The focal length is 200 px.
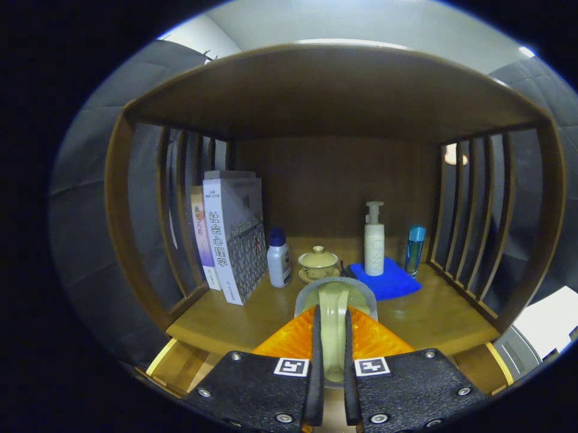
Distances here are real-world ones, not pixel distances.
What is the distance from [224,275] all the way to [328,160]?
0.360m

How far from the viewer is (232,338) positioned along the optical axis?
235 millimetres

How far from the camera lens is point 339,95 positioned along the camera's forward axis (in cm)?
21.0

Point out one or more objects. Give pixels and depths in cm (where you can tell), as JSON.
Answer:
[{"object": "grey-rimmed mug", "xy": [335, 293]}, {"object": "wooden countertop", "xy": [224, 322], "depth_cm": 27.6}, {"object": "blue bottle", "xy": [415, 248], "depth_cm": 34.4}, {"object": "blue cap", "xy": [277, 237], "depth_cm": 36.8}, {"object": "pulled-out drawer", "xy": [175, 364]}, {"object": "pump bottle", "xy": [374, 240], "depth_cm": 36.7}]

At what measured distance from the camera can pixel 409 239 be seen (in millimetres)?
351

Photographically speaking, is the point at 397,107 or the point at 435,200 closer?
the point at 397,107

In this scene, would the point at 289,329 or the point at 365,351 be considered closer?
the point at 365,351

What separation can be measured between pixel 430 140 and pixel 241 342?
1.937ft

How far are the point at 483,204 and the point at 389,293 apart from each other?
0.853 feet

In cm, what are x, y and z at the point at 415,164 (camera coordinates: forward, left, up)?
(39.7, -30.1, 15.4)

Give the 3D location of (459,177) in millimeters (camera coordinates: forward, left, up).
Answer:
(287, -341, 100)

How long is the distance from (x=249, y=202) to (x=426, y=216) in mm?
427

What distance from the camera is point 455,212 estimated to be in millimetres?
305

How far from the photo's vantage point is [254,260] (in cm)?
40.4

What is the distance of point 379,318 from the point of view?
10.02 inches

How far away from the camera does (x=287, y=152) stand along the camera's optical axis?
46.0cm

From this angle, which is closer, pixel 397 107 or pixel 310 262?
pixel 397 107

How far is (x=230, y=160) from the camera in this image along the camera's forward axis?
0.485 m
